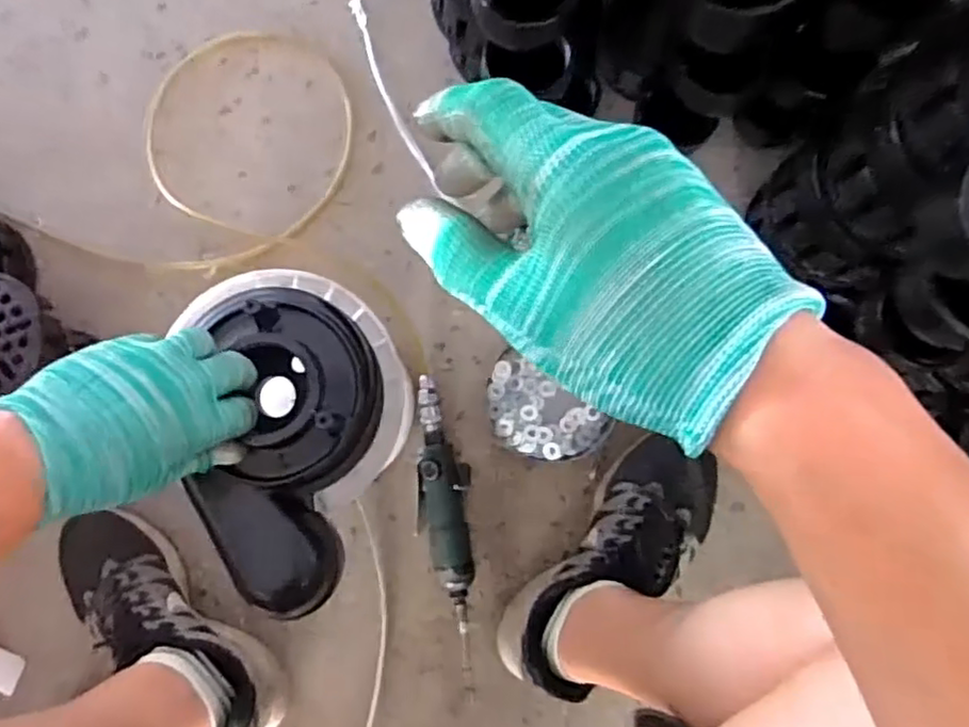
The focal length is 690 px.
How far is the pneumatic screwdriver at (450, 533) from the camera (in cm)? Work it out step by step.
Edge pixels: (421, 376), (470, 692)
True span parallel to the image plane: about 33.0 cm
Span in the image = sqrt((470 - 421)^2 + (692 - 376)^2) = 320 px
Depth = focal length * true span / span in the image = 690 * 33.0 / 320 = 71.2 cm
